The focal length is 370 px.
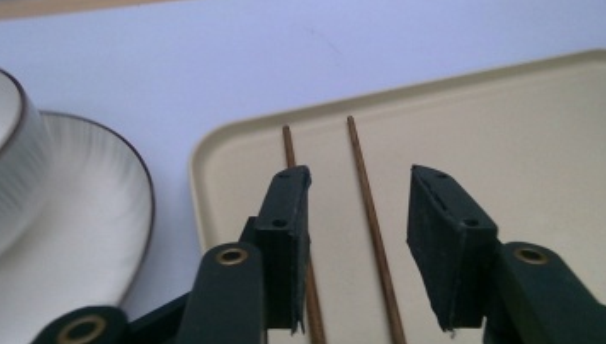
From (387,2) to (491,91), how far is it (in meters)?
0.163

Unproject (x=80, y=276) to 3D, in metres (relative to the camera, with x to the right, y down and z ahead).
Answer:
(-0.108, 0.051, 0.184)

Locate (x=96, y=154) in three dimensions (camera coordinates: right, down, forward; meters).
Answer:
(-0.119, -0.010, 0.219)

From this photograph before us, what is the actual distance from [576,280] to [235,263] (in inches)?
2.34

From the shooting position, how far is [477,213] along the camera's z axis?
0.247 ft

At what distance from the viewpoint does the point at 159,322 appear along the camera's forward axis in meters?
0.066

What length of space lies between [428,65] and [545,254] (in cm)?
27.2

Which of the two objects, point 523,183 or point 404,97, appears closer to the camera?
point 523,183

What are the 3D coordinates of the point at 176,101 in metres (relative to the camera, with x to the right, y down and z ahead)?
(-0.093, -0.052, 0.278)

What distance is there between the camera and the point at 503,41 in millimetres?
337

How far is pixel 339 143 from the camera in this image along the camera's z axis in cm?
24.7

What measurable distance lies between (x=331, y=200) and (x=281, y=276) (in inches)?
5.55

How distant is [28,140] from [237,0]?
27.9 cm

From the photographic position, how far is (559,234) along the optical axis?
20.1 centimetres

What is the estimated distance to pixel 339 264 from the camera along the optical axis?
19.0 cm

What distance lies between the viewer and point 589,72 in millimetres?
302

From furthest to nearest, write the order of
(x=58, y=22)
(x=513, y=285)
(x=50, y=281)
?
(x=58, y=22) > (x=50, y=281) > (x=513, y=285)

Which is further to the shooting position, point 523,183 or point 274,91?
point 274,91

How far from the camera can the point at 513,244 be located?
71mm

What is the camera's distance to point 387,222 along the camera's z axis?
0.207 meters

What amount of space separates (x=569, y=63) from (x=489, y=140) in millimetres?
134

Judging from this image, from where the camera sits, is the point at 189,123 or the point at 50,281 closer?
the point at 50,281

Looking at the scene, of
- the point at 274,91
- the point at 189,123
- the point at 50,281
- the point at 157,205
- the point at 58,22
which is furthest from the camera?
the point at 58,22
